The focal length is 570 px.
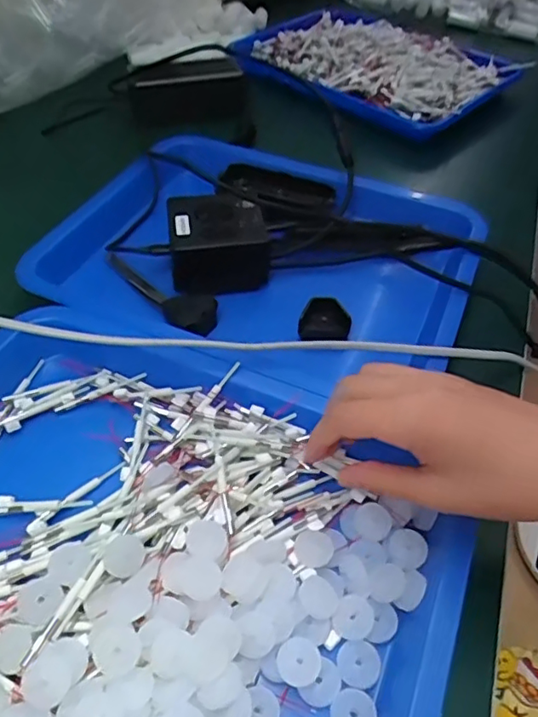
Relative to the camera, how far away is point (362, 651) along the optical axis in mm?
285

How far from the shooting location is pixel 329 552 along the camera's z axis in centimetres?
30.9

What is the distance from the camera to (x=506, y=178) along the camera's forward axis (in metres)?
0.662

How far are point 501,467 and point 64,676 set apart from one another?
0.718ft

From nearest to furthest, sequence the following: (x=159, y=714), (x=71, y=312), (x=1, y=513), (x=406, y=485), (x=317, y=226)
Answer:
1. (x=159, y=714)
2. (x=406, y=485)
3. (x=1, y=513)
4. (x=71, y=312)
5. (x=317, y=226)

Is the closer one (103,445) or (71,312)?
(103,445)

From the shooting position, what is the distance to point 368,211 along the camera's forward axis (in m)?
0.527

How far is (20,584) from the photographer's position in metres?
0.299

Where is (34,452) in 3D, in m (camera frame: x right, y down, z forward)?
(-0.148, 0.060, 0.360)

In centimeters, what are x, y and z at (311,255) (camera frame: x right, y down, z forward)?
(3.6, -8.9, 48.8)

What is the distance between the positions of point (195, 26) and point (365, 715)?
81.3 cm

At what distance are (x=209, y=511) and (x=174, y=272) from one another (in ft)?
0.680

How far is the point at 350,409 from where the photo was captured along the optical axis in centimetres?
28.9

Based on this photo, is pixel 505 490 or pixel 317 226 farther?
pixel 317 226

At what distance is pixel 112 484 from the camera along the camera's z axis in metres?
0.340

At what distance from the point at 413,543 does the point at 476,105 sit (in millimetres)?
591

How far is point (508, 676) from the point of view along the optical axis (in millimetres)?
469

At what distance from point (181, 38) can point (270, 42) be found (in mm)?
123

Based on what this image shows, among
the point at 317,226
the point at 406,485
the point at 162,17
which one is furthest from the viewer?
the point at 162,17

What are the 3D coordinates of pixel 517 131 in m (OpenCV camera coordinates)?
(0.287, -0.261, 0.656)

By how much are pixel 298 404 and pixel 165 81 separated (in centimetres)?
42.2

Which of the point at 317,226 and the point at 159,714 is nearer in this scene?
the point at 159,714

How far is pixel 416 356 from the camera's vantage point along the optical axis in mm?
389
